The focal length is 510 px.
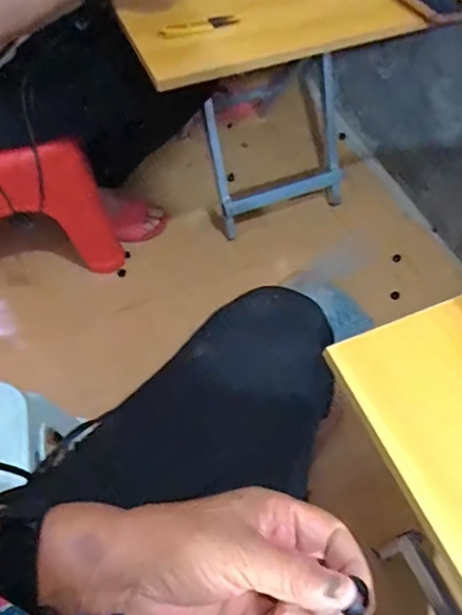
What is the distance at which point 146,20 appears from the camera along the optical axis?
652mm

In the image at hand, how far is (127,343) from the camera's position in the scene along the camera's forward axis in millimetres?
1132

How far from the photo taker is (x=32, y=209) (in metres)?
0.896

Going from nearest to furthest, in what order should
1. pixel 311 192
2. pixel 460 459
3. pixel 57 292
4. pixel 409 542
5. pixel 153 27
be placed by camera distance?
pixel 460 459
pixel 153 27
pixel 409 542
pixel 57 292
pixel 311 192

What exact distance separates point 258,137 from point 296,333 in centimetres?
102.9

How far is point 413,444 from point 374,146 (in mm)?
1093

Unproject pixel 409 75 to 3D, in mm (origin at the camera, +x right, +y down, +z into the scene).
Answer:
(406, -529, 1151)

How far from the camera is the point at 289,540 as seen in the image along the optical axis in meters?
0.278

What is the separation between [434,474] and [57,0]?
679 millimetres

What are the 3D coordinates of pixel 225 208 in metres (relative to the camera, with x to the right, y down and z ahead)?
(-0.011, -0.213, 1.092)

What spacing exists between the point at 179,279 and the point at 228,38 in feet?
1.876

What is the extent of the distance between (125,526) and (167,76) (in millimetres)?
532

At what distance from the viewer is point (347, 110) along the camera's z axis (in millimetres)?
1279

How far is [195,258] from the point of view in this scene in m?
1.140

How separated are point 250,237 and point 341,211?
0.238 m

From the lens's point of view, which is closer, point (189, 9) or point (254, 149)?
point (189, 9)

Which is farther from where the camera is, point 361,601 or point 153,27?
point 153,27

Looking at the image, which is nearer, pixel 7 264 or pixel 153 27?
pixel 153 27

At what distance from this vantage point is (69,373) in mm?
1106

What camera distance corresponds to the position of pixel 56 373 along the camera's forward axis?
109.1 centimetres

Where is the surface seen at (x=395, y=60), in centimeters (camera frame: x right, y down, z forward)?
(37.6, -56.5, 115.4)

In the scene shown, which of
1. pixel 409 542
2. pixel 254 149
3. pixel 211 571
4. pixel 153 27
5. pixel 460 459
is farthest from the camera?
pixel 254 149

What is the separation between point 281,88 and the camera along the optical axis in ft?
4.369
